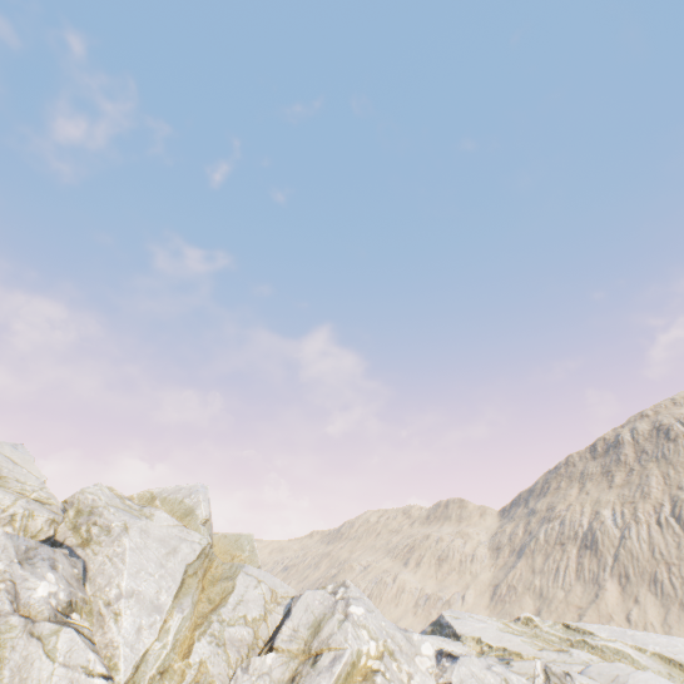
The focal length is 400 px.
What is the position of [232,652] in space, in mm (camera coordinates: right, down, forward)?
(-4681, 13190, 17723)

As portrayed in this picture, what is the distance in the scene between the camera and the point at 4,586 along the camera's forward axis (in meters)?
14.6

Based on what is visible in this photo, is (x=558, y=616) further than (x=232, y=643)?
Yes

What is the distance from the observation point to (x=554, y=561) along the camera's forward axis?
69461 mm

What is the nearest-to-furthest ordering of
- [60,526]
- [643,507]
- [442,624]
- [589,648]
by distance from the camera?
[60,526] < [589,648] < [442,624] < [643,507]

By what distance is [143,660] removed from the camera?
15253 millimetres

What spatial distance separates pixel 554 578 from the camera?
66191mm

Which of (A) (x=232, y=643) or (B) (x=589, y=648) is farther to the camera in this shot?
(B) (x=589, y=648)

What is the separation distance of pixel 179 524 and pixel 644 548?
69.3m

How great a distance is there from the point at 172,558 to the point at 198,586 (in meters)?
1.98

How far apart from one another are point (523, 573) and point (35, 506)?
254ft

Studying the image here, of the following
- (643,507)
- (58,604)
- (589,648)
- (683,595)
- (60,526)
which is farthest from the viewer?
(643,507)

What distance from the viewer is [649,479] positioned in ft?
241

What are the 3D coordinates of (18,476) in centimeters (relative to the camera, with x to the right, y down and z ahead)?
(-1631, 671, 2060)

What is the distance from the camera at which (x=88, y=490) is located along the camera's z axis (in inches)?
821

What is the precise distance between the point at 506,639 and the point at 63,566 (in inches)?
999

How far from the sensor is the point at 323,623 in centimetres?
1819

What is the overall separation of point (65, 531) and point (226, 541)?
10.5 m

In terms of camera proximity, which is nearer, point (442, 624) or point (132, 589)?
point (132, 589)

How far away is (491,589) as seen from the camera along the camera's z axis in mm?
73942

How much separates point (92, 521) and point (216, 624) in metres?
7.47

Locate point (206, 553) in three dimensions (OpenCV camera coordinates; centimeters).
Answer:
(-694, 1072, 2100)

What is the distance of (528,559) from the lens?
7495cm
